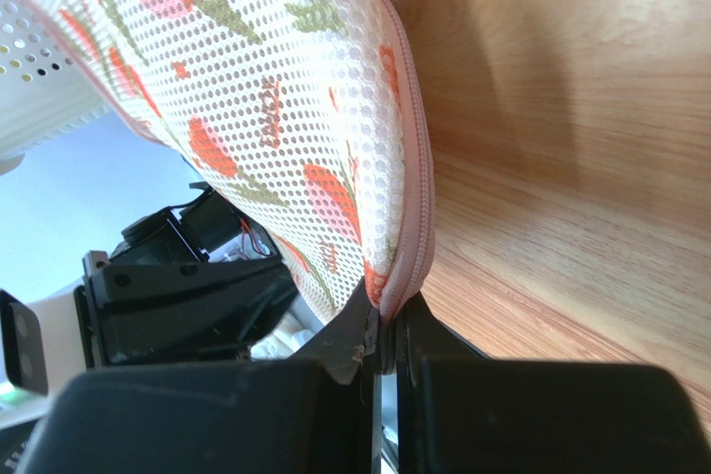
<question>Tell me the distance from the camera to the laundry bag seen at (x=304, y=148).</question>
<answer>~143 mm.</answer>
